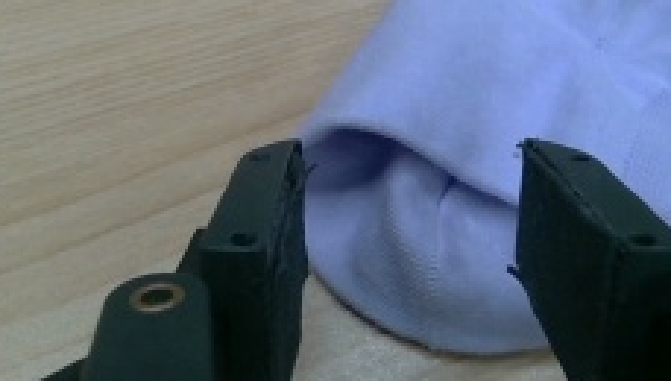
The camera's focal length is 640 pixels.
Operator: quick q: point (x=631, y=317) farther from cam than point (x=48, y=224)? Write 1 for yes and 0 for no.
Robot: 0
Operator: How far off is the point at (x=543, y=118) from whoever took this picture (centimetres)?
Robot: 13.6 centimetres.
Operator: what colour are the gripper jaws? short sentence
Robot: The gripper jaws are black, with a slight dark green tint.
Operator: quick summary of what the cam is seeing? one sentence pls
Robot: A folded piece of lilac fabric lies on a light wooden surface, with the two dark gripper jaws in the foreground.
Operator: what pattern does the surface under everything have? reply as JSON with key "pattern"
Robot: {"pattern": "wood grain"}
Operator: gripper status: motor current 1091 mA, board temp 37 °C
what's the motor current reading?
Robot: 1091 mA
